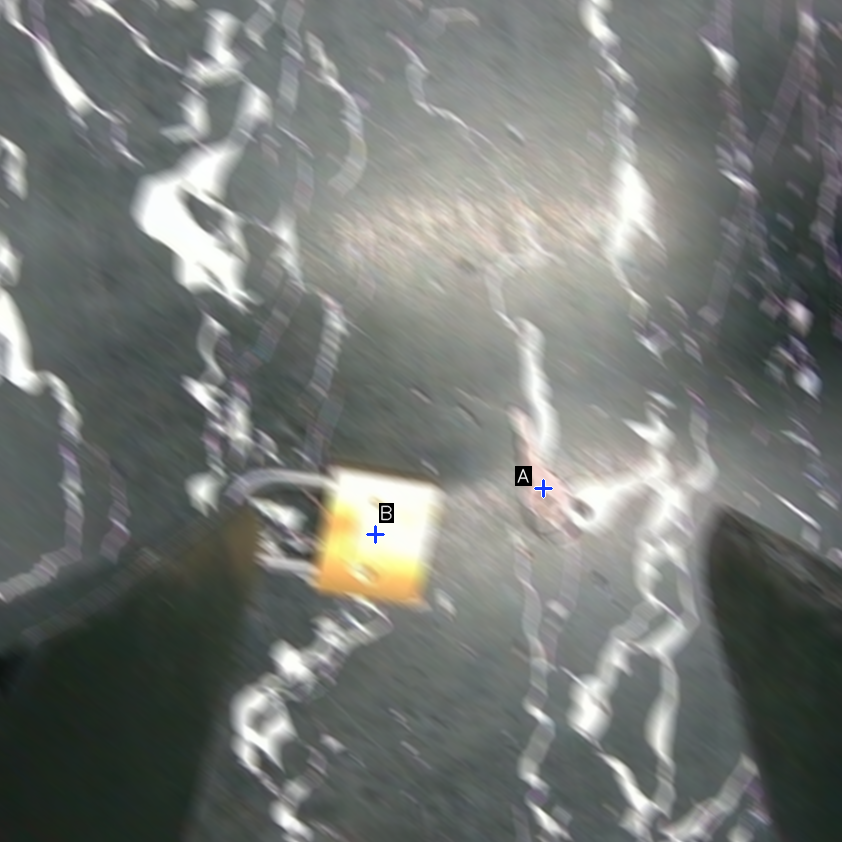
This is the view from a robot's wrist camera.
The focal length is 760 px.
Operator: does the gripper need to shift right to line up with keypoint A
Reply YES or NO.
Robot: YES
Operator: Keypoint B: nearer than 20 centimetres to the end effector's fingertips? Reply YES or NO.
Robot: YES
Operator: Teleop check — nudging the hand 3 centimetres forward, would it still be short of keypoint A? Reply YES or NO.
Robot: YES
